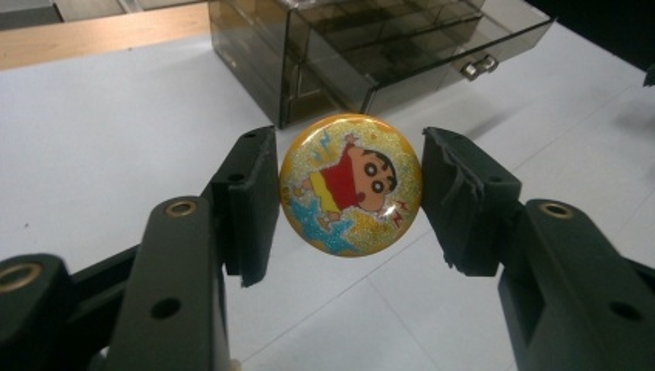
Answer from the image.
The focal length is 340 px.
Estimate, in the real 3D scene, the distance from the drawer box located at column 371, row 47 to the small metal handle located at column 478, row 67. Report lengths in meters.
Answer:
0.080
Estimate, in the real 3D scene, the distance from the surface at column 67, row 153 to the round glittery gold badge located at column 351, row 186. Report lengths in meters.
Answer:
0.238
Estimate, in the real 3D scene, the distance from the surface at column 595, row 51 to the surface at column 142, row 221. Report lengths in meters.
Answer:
0.631
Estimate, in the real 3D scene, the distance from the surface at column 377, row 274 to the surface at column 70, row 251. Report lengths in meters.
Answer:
0.187
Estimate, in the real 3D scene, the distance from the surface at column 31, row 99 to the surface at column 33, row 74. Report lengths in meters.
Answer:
0.032
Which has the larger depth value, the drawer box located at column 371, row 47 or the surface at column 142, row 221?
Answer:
drawer box located at column 371, row 47
